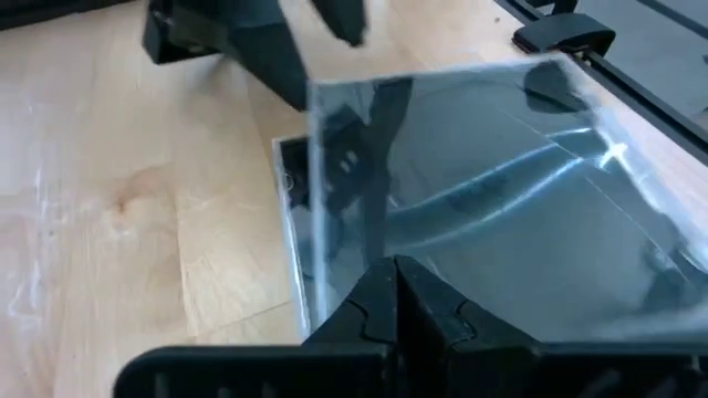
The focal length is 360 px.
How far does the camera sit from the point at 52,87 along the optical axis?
238 mm

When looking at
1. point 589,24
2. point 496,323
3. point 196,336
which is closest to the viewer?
point 496,323

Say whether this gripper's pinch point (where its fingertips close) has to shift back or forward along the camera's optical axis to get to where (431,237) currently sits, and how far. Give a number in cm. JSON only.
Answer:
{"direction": "forward", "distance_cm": 3.8}

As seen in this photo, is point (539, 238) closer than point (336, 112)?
Yes

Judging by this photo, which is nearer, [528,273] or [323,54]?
[528,273]

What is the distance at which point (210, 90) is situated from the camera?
0.22 metres

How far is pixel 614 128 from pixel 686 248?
66 mm

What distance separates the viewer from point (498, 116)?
18.2cm

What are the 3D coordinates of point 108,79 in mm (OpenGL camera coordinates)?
(-167, 84, -239)

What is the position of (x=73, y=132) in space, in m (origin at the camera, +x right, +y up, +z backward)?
(-0.167, 0.042, -0.209)

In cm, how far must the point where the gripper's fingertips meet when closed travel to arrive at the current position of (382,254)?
3.6

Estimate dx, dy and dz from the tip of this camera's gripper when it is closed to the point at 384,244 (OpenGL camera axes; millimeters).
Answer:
(1, 2, -38)

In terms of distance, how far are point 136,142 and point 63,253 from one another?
7.0 centimetres

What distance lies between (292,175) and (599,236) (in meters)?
0.13

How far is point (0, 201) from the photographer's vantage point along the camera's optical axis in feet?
0.59

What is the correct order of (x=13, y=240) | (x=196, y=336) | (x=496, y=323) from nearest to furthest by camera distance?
(x=496, y=323)
(x=196, y=336)
(x=13, y=240)

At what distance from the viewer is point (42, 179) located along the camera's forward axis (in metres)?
0.19

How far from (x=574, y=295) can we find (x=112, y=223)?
199 millimetres

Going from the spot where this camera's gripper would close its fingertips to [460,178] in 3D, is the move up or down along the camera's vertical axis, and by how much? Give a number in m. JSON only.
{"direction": "up", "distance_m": 0.030}

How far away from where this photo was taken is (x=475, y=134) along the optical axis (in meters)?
0.18

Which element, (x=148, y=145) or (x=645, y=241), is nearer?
(x=645, y=241)

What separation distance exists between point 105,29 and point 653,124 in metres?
0.38

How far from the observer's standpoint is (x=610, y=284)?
13.0 centimetres

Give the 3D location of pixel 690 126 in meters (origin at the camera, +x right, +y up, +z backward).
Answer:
(0.162, 0.037, -0.172)

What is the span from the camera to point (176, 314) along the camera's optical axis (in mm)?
137

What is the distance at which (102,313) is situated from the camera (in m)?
0.14

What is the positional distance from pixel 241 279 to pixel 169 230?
0.05m
